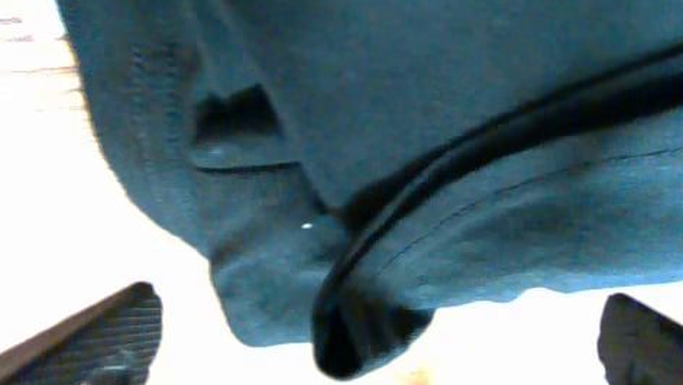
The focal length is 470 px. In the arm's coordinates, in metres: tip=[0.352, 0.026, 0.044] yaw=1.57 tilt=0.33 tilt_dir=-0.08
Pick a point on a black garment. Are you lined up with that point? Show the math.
Black garment: at (460, 91)
Going straight down, the gripper lands at: (386, 141)
Error right in the picture ≈ 0.019 m
Error up in the picture ≈ 0.015 m
Picture right, in the arm's axes = (cos(yaw), sin(yaw)) = (cos(1.57), sin(1.57)) = (0.001, 1.000)
Picture up, in the arm's axes = (-sin(yaw), cos(yaw)) = (-1.000, 0.001)
Move = error right * picture right + error up * picture up = 0.019 * (0.001, 1.000) + 0.015 * (-1.000, 0.001) = (-0.015, 0.019) m
Target = tip + move = (0.352, 0.026) + (-0.015, 0.019) = (0.337, 0.045) m
Distance to move = sqrt((-0.015)^2 + 0.019^2) = 0.024 m
Lined up (within 0.02 m)? 0.024 >= 0.02, so no
